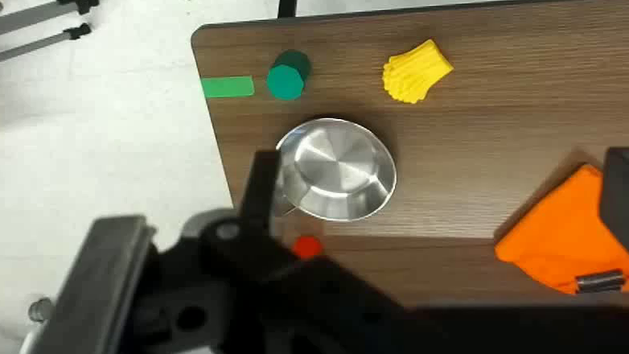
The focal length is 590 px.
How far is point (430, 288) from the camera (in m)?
0.74
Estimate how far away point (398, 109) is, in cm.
63.1
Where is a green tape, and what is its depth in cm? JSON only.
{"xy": [223, 88], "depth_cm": 65.6}
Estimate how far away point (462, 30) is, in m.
0.57
